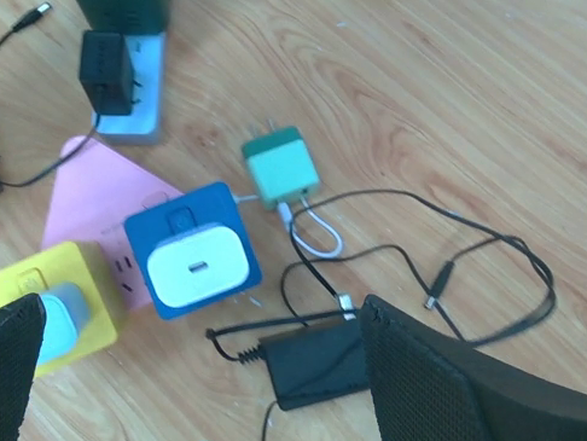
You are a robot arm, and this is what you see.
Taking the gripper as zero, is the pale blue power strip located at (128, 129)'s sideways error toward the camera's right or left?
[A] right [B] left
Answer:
B
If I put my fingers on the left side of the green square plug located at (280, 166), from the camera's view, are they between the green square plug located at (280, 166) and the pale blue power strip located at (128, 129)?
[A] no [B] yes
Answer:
B
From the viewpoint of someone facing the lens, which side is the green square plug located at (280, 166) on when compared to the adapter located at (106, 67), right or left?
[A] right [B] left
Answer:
B
